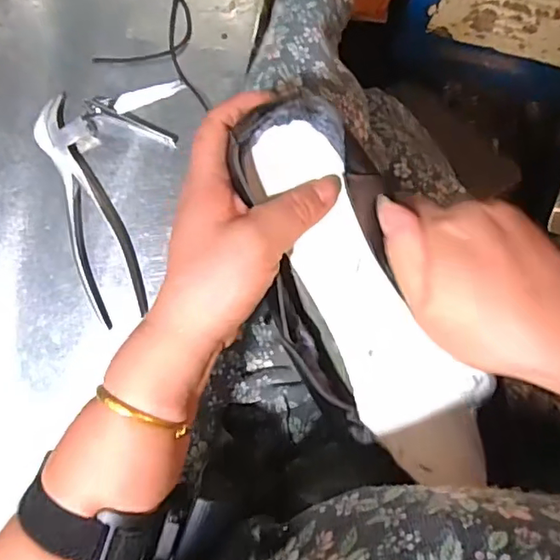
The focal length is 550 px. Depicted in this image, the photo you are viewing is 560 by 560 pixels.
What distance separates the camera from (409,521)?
0.22 m

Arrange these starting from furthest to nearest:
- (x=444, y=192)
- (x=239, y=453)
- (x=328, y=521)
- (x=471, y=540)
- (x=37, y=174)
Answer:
1. (x=444, y=192)
2. (x=37, y=174)
3. (x=239, y=453)
4. (x=328, y=521)
5. (x=471, y=540)

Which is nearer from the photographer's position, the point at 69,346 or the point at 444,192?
the point at 69,346

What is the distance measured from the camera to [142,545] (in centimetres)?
28.2

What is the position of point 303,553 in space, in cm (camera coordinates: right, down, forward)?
(1.0, 12.2, 24.5)

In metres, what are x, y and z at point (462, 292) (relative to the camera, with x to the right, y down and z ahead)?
(0.090, 0.006, 0.272)

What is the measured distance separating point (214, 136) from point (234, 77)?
0.18 meters

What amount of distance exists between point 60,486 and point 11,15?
0.40 m

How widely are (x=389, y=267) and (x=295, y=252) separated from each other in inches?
2.03

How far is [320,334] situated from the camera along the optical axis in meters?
0.31

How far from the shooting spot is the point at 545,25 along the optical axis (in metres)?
0.88

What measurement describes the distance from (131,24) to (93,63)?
0.152 feet

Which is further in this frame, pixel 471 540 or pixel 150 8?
pixel 150 8

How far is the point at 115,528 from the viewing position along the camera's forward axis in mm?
273

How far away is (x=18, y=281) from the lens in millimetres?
460

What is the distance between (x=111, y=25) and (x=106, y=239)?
181mm

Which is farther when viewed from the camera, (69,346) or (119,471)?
(69,346)

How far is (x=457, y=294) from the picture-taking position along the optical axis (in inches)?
10.72

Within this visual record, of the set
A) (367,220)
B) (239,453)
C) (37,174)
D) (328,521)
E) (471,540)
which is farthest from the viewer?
(37,174)

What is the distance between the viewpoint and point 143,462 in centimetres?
27.5

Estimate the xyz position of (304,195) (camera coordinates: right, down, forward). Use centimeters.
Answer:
(1.3, -4.4, 28.4)

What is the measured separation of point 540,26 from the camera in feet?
2.91

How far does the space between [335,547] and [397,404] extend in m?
0.09
